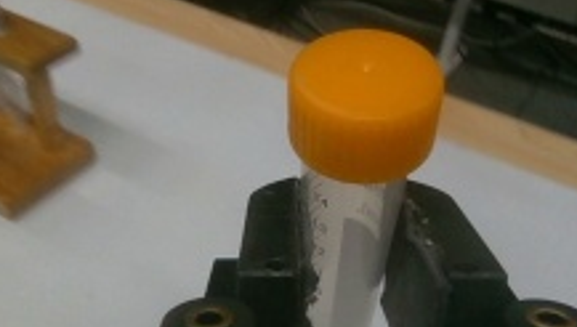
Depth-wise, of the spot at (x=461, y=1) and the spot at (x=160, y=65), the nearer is the spot at (x=160, y=65).
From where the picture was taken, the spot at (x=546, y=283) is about 12.9 in away.
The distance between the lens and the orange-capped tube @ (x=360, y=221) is 3.2 in.
